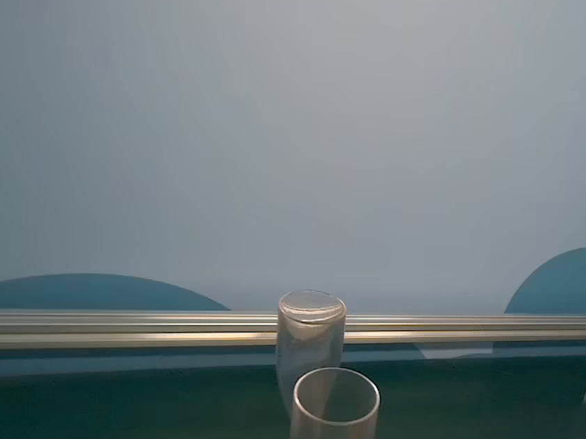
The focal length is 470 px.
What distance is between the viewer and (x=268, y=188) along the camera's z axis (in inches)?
22.78

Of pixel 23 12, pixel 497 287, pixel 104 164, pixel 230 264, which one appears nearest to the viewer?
pixel 23 12

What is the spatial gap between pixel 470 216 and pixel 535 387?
0.261 m

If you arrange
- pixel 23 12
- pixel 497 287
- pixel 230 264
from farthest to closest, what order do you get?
pixel 497 287
pixel 230 264
pixel 23 12

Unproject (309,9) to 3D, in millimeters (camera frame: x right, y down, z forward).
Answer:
(25, -185, 524)

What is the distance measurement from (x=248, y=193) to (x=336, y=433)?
1.166 feet

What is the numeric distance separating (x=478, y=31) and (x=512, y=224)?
23.7cm

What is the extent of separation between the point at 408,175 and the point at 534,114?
0.178m

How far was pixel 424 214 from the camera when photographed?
1.994 ft

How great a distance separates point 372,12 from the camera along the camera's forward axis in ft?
1.731

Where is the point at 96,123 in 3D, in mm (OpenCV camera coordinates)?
(-175, -77, 544)

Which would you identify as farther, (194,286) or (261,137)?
(194,286)

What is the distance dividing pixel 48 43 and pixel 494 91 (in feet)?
1.450

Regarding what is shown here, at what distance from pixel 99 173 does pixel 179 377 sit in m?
0.228

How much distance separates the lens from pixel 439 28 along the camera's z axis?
53.7 cm

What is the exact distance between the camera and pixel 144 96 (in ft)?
1.765

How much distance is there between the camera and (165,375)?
61.0 cm

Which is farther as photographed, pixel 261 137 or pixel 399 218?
pixel 399 218

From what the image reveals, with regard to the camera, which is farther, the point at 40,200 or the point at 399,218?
the point at 399,218

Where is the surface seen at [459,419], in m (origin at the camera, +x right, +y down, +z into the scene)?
(0.213, 0.239, 0.547)

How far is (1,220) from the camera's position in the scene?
0.567 meters

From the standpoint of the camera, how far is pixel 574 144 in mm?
595

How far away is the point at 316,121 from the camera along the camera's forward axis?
1.831 ft
